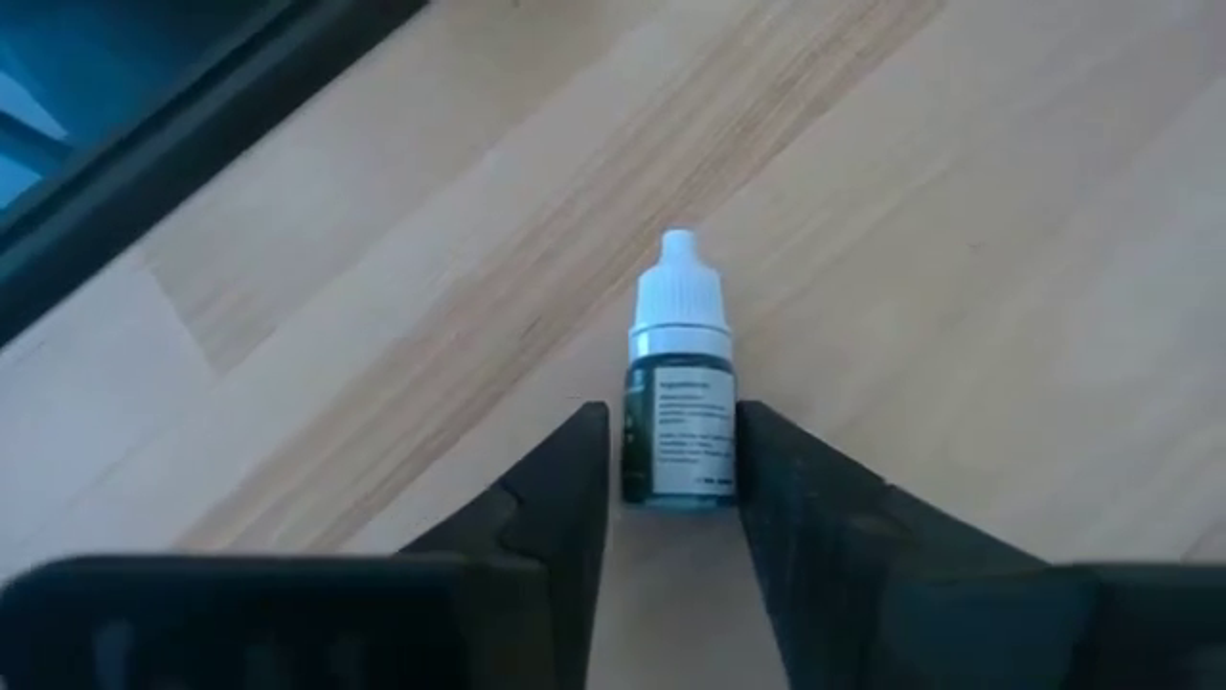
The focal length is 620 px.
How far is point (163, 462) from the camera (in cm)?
12.0
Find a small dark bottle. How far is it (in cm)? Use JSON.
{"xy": [679, 441], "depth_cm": 9.3}
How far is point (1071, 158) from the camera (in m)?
0.113
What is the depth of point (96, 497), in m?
0.120
